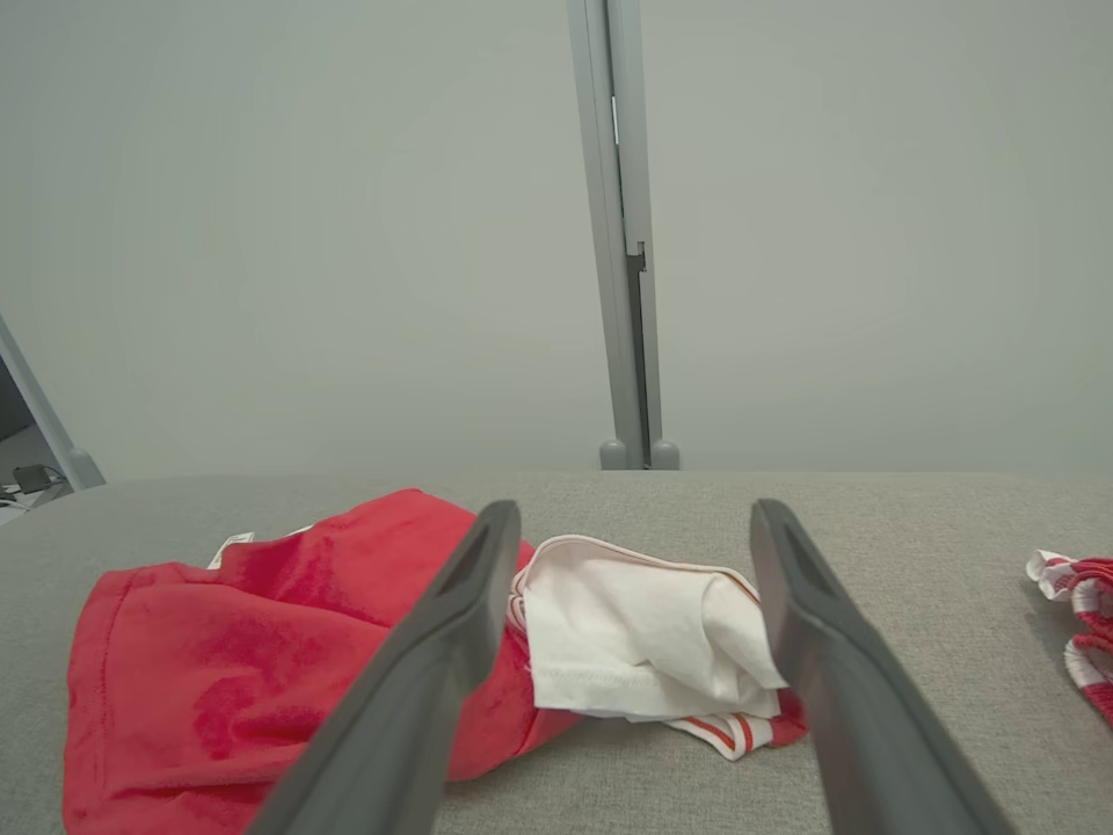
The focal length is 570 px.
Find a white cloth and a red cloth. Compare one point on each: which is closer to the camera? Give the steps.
White cloth: pixel (642, 624), depth ≈ 22.7 cm
Red cloth: pixel (220, 656), depth ≈ 28.7 cm
Comparison: 22.7 < 28.7
Closer to the camera: white cloth
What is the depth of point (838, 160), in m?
0.600
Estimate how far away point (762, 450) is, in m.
0.786
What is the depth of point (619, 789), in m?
0.227
